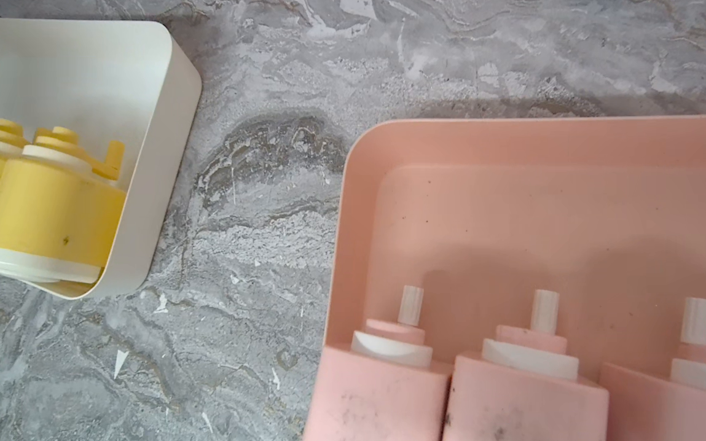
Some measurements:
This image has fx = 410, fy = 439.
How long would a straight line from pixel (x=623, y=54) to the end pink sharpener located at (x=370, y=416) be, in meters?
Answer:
Roughly 0.23 m.
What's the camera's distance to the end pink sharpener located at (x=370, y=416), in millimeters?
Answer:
I'd estimate 153 mm.
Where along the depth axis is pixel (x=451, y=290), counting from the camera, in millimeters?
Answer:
Approximately 231 mm.
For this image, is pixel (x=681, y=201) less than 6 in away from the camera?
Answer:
no
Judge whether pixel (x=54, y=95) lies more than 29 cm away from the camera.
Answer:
yes
